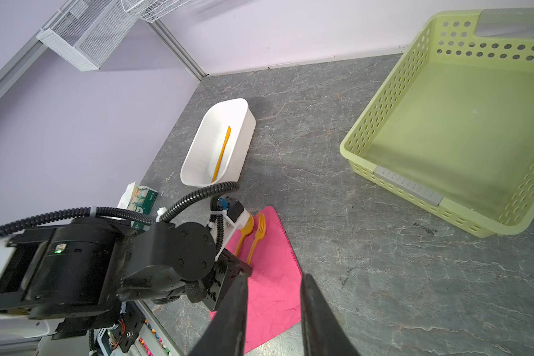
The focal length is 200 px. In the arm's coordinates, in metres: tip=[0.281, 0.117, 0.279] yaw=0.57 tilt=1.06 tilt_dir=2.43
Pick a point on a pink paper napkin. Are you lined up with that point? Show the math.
Pink paper napkin: at (274, 281)
Where the gripper would land, going straight down: (351, 292)
Gap right in the image ≈ -0.128 m
Gap up in the image ≈ 0.018 m
Image right, in the arm's axes = (cos(yaw), sin(yaw)) = (cos(0.57), sin(0.57)) = (0.842, 0.540)
Image up, in the arm's axes = (-sin(yaw), cos(yaw)) = (-0.540, 0.842)
Move = gap right × image right + gap up × image up = -0.128 × (0.842, 0.540) + 0.018 × (-0.540, 0.842) = (-0.117, -0.054) m
New position = tip + move = (0.281, 0.117) + (-0.117, -0.054) = (0.164, 0.063) m
Distance to move = √((-0.117)² + (-0.054)²) = 0.129 m
Lined up (within 0.02 m)? 0.129 ≥ 0.02, so no
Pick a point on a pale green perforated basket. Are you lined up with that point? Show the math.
Pale green perforated basket: at (450, 137)
Where the gripper would land, going straight down: (351, 292)
Gap right in the image ≈ 0.194 m
Gap up in the image ≈ 0.201 m
Image right, in the arm's axes = (cos(yaw), sin(yaw)) = (cos(0.57), sin(0.57)) = (0.842, 0.540)
Image up, in the arm's axes = (-sin(yaw), cos(yaw)) = (-0.540, 0.842)
Move = gap right × image right + gap up × image up = 0.194 × (0.842, 0.540) + 0.201 × (-0.540, 0.842) = (0.055, 0.274) m
New position = tip + move = (0.281, 0.117) + (0.055, 0.274) = (0.336, 0.391) m
Distance to move = √(0.055² + 0.274²) = 0.279 m
Lined up (within 0.02 m)? 0.279 ≥ 0.02, so no
